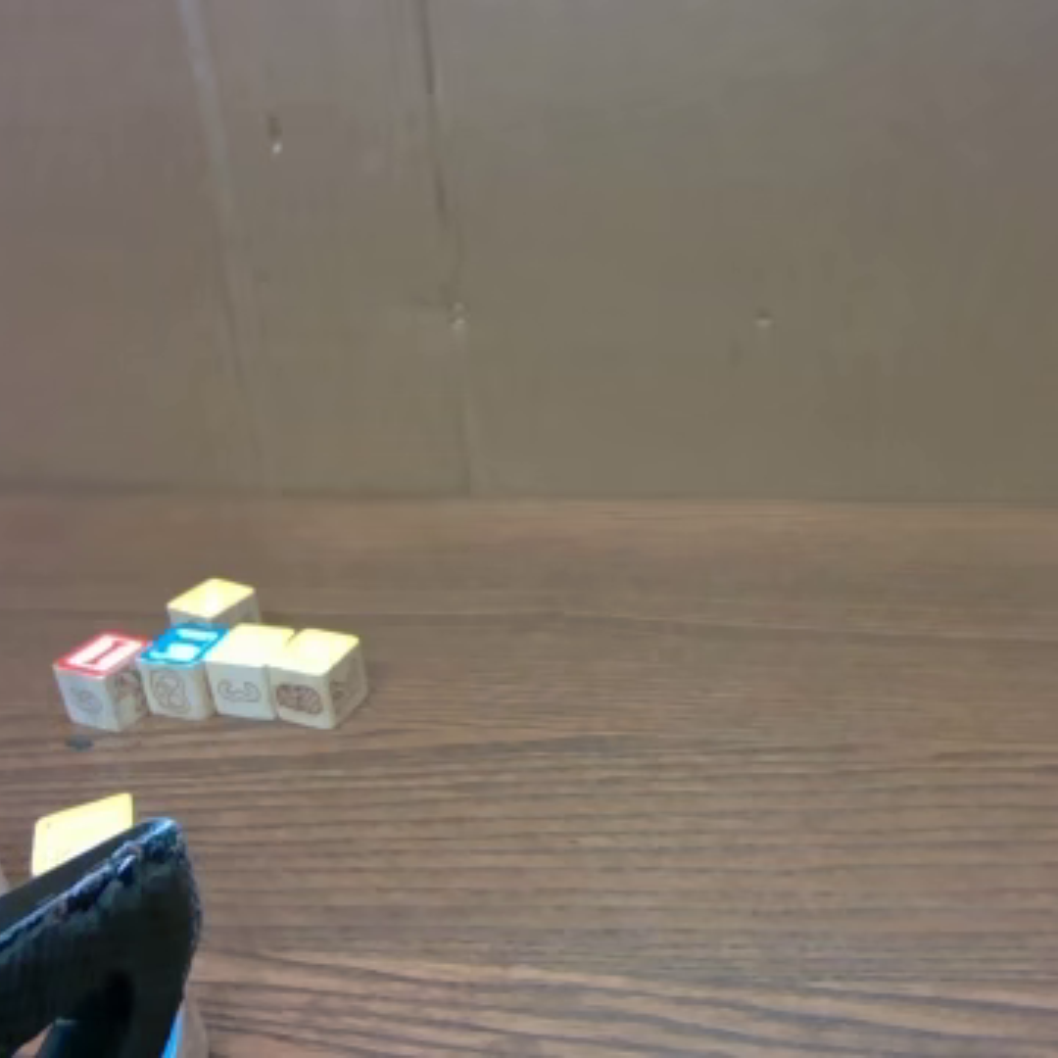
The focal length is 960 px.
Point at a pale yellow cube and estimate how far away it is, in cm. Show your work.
Location: (218, 603)
Endpoints: (168, 603), (257, 603)
Apparent span = 257 - 168 = 89 px
Actual span: about 4.1 cm
Distance = focal length * actual span / apparent span = 960 * 4.1 / 89 = 44.2 cm
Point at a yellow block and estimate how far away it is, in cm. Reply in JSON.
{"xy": [54, 836], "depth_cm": 31.9}
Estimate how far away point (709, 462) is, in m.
0.626
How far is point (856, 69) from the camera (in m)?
0.522
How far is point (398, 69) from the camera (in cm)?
54.3
